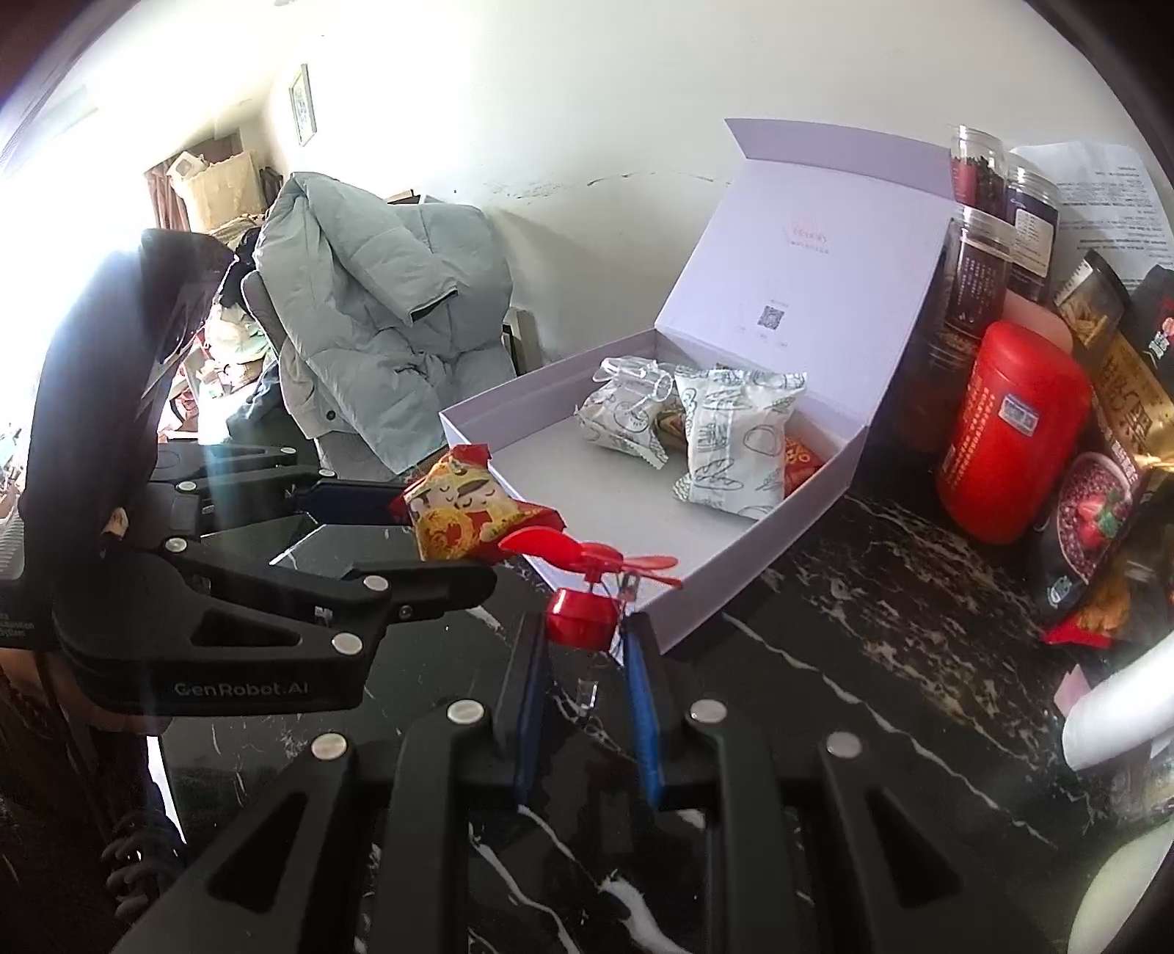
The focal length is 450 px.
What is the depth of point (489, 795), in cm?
6.2
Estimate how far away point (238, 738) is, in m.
0.196
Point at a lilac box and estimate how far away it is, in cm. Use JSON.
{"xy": [821, 243], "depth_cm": 28.9}
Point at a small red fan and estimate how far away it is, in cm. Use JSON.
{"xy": [580, 621], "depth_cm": 11.3}
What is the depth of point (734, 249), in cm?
34.6
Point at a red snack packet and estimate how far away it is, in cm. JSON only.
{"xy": [458, 508], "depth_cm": 15.6}
